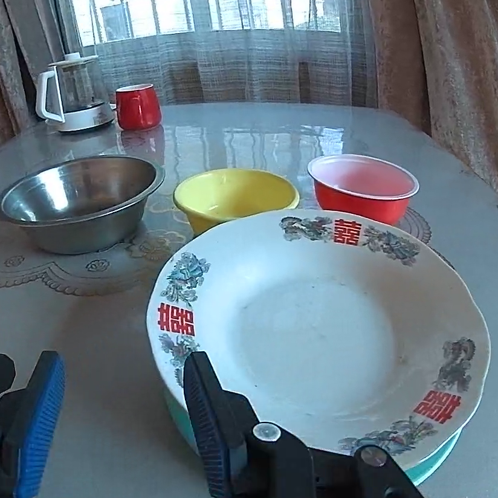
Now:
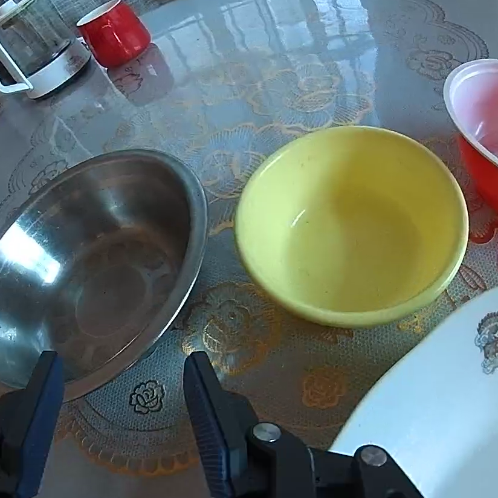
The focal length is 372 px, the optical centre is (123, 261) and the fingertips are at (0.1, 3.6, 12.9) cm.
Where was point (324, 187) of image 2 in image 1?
[231, 198]
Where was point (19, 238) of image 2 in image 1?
[51, 177]
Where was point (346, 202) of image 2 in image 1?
[240, 208]
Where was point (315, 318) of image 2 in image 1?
[202, 218]
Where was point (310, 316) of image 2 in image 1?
[201, 215]
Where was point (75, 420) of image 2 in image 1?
[46, 273]
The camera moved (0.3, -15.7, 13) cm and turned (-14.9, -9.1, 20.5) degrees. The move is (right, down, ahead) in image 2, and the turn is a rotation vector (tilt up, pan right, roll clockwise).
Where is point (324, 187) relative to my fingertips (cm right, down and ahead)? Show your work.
In image 1: (231, 198)
Lens distortion: large, but it has little effect on this depth
With the camera's turn undone = (231, 198) rotated by (14.9, 9.1, -20.5) degrees = (259, 33)
Disparity in y = 33 - 187 = -154 px
Pixels from centre = 33 - 261 = -228 px
Depth = (focal length · move down - pixels from centre · move ahead) / disparity = (372 · (-15.7) - (-228) · 13) / (-154) = (-5840.4 - (-2964)) / (-154) = -2876.4 / (-154) = 18.7 cm
Right of the camera ≈ 11.4 cm
Down from the camera ≈ -4.2 cm
Offset = (right, down, depth) - fingertips = (11.4, -4.2, 18.7) - (0.1, 3.6, 12.9) = (11.3, -7.8, 5.8) cm
Between the fingers? no
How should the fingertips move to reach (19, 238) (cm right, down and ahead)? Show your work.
In image 1: (51, 177)
Lens distortion: small
With the camera's turn undone = (51, 177) rotated by (14.9, 9.1, -20.5) degrees = (62, 95)
Disparity in y = 95 - 238 = -143 px
Pixels from centre = 95 - 261 = -166 px
Depth = (focal length · move down - pixels from centre · move ahead) / disparity = (372 · (-15.7) - (-166) · 13) / (-143) = (-5840.4 - (-2158)) / (-143) = -3682.4 / (-143) = 25.8 cm
Right of the camera ≈ -7.4 cm
Down from the camera ≈ -1.6 cm
Offset = (right, down, depth) - fingertips = (-7.4, -1.6, 25.8) - (0.1, 3.6, 12.9) = (-7.5, -5.2, 12.9) cm
Between the fingers? no
